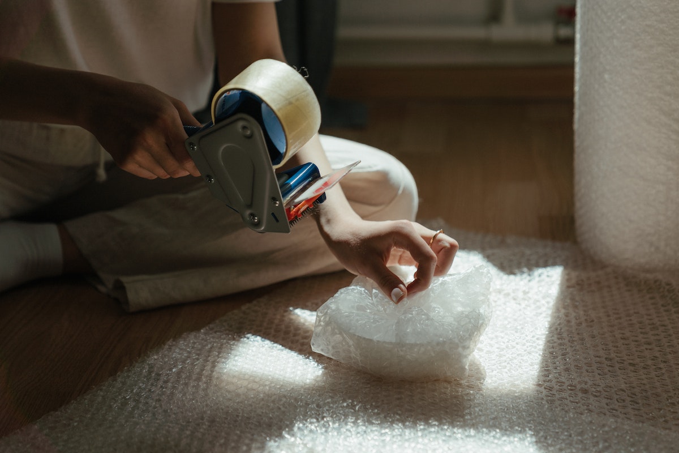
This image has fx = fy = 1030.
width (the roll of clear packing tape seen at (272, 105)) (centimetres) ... 5.8
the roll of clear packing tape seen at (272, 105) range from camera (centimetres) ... 92.0
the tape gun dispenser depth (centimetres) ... 94.5
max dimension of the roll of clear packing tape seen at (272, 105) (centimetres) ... 9.1
